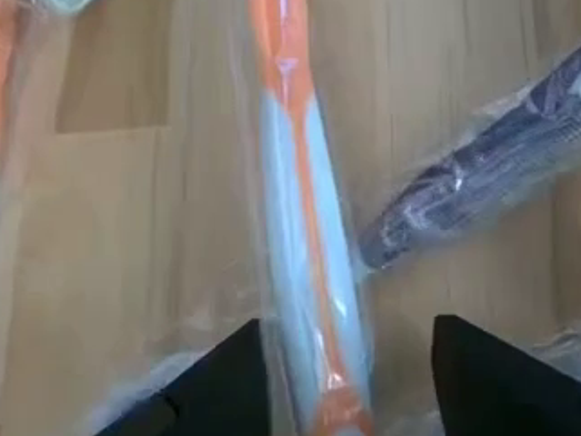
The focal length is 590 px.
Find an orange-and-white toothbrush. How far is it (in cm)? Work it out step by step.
Position in the image: (308, 255)
Endpoints: (268, 244), (345, 232)
Apparent size = sqrt((345 - 268)^2 + (244 - 232)^2) = 78 px
Physical size: about 1.3 cm
Distance from the camera = focal length * physical size / apparent size = 590 * 1.3 / 78 = 9.8 cm
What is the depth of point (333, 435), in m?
0.09
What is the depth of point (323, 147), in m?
0.10
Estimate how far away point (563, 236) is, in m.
0.11
